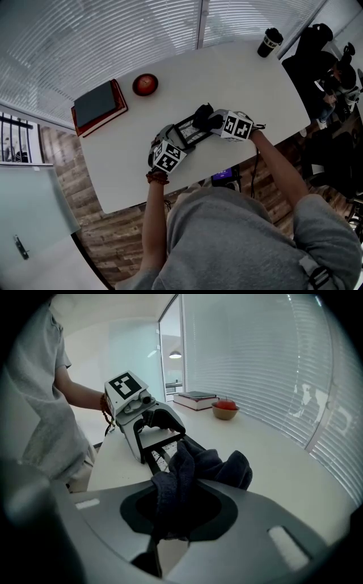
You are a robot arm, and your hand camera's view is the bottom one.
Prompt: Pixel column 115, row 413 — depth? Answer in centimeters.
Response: approx. 14.7 centimeters

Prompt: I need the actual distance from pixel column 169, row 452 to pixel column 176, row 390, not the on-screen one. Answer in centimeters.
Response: approx. 252.9 centimeters

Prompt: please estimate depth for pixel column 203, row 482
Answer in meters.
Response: approx. 0.086 meters

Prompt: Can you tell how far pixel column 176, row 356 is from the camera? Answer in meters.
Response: approx. 2.239 meters

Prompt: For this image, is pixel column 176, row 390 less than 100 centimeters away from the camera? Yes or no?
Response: no

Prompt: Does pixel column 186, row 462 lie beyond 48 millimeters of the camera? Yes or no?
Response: yes

